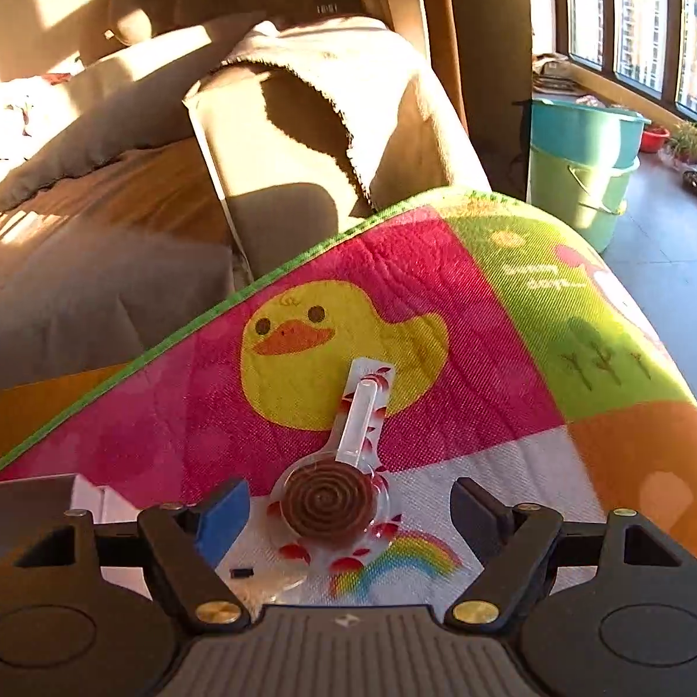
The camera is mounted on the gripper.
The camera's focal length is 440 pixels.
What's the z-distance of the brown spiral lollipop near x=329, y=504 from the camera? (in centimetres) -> 18.1 centimetres
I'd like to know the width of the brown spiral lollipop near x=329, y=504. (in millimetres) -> 41 millimetres
